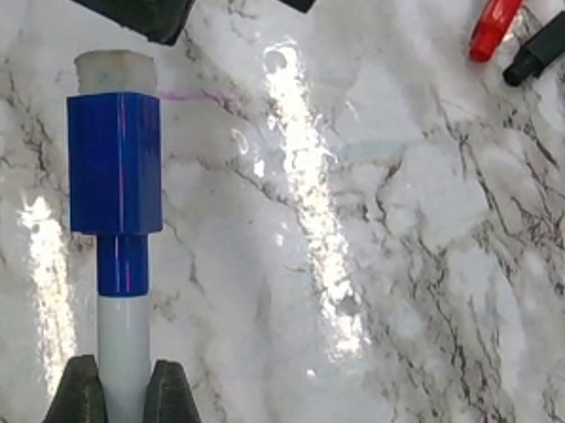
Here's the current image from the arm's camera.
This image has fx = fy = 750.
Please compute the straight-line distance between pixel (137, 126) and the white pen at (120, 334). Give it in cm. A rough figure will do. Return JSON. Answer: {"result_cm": 3}
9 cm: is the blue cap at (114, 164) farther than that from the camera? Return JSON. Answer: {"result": true}
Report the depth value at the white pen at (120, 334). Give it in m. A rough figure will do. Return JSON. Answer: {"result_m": 0.12}
